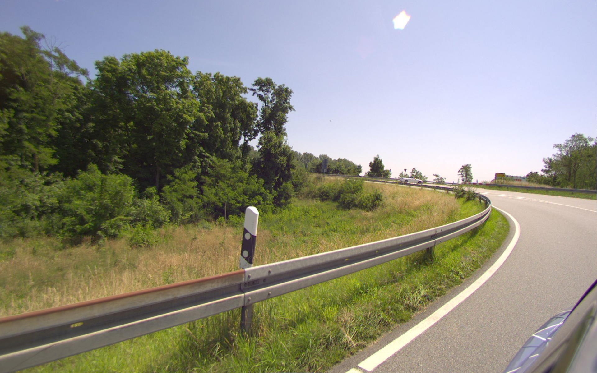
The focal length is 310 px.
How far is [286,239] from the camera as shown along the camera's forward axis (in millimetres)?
24034

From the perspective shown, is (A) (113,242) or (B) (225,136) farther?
(B) (225,136)

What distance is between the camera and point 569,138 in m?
39.9

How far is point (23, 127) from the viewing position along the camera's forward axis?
1074 inches

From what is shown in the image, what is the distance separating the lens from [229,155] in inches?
1558

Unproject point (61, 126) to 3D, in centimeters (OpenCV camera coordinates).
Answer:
(-2677, -622, 3549)

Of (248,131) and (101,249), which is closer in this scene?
(101,249)

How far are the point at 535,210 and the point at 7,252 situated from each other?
27.0 m

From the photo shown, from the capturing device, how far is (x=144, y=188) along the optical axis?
27479 millimetres

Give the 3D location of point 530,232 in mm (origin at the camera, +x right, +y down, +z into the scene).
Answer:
(7385, 1481, 9667)

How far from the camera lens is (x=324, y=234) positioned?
25589 millimetres

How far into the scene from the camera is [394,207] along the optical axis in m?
33.8

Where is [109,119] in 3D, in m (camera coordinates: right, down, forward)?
(-17.86, -5.93, 29.83)

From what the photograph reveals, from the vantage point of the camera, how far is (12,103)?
90.2 feet

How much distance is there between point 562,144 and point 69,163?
56.9 meters

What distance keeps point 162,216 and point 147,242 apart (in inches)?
206

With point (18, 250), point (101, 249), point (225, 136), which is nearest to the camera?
point (18, 250)

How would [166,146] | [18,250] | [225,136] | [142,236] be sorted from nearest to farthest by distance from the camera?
1. [18,250]
2. [142,236]
3. [166,146]
4. [225,136]

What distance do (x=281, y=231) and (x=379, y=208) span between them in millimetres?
14798

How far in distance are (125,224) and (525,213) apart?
25.0 m

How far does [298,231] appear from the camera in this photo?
2760cm

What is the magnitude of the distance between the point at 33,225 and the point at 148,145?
1237cm
